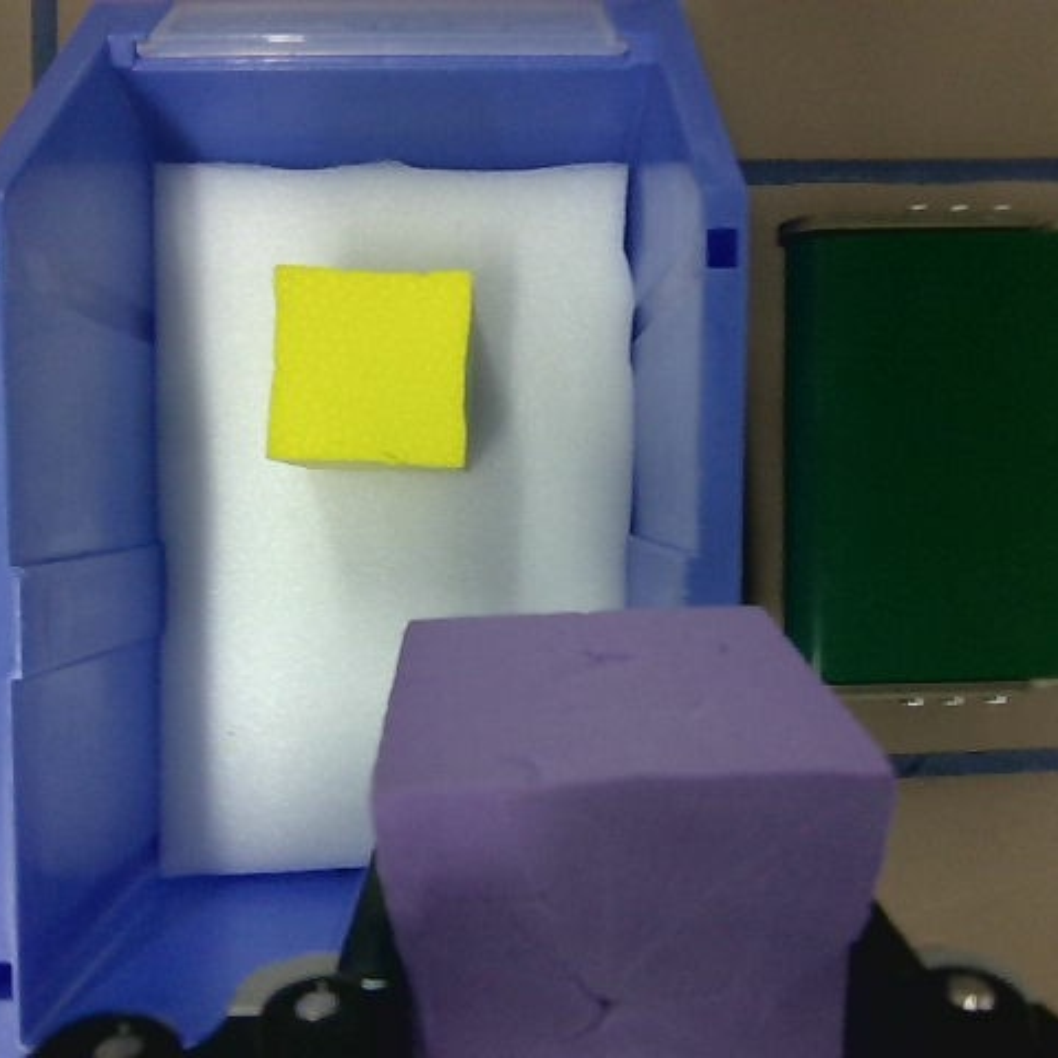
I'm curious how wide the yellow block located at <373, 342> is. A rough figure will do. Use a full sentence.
The estimated width of the yellow block located at <373, 342> is 6 cm.
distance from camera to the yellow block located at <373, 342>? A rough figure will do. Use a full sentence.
The scene depth at the yellow block located at <373, 342> is 31 cm.
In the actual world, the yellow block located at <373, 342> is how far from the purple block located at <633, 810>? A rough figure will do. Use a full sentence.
The straight-line distance between the yellow block located at <373, 342> and the purple block located at <633, 810> is 22 cm.
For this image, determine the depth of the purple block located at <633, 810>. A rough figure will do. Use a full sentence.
In this image, the depth of the purple block located at <633, 810> is roughly 11 cm.
